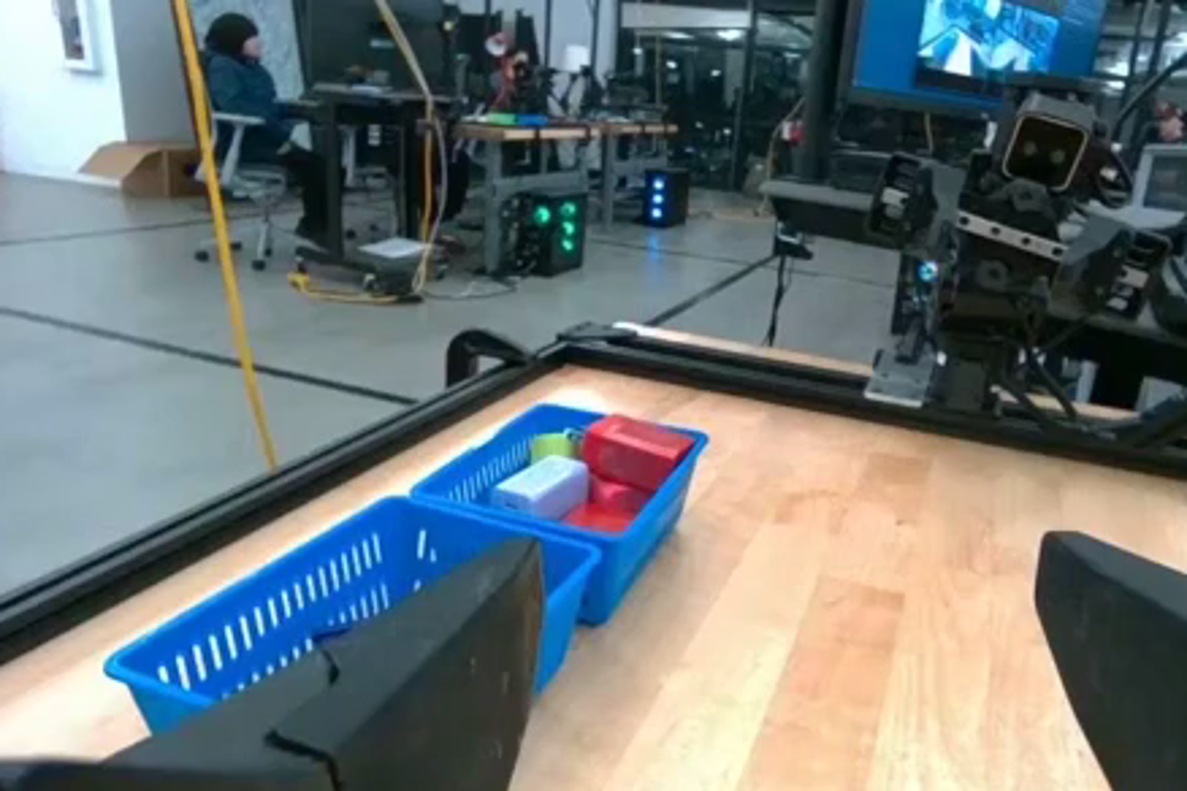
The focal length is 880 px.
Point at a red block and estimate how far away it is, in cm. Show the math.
Position in the image: (630, 451)
Opposite edges: (583, 438), (677, 465)
Size in pixels = √((677 − 583)² + (465 − 438)²) = 98 px
Real size ≈ 6.1 cm
Distance = focal length × real size / size in pixels = 880 × 6.1 / 98 = 54.8 cm
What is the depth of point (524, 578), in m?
0.096
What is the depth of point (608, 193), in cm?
495.7
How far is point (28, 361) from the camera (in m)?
2.922
